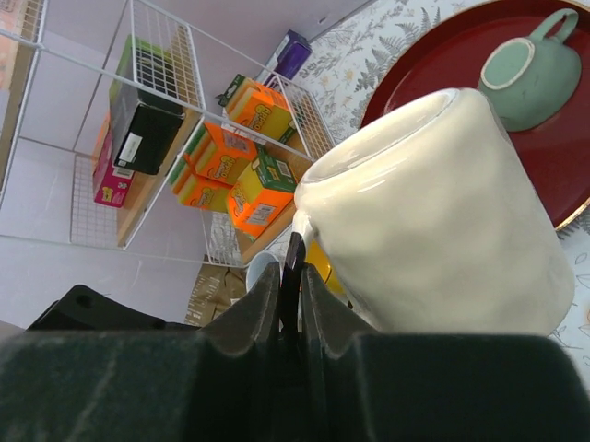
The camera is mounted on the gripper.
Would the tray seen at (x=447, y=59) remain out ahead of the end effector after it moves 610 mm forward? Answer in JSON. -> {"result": false}
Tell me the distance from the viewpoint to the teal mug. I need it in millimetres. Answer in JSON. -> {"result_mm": 331}
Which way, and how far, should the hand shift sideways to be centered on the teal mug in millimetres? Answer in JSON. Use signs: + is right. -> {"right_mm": 217}
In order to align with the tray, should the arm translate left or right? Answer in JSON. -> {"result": "right"}
